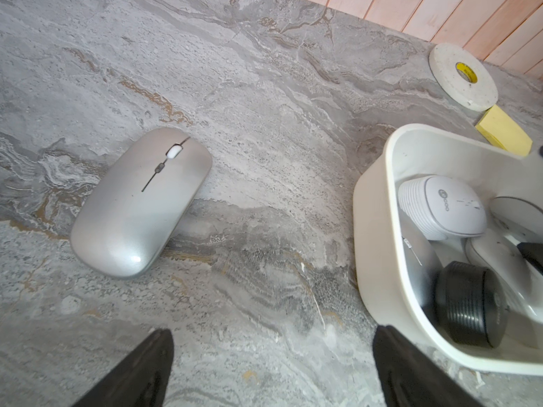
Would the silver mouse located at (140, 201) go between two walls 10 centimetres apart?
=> Yes.
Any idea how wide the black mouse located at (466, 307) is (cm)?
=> 5.4 centimetres.
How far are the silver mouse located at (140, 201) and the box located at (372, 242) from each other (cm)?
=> 16.2 centimetres.
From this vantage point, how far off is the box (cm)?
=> 17.2 centimetres.
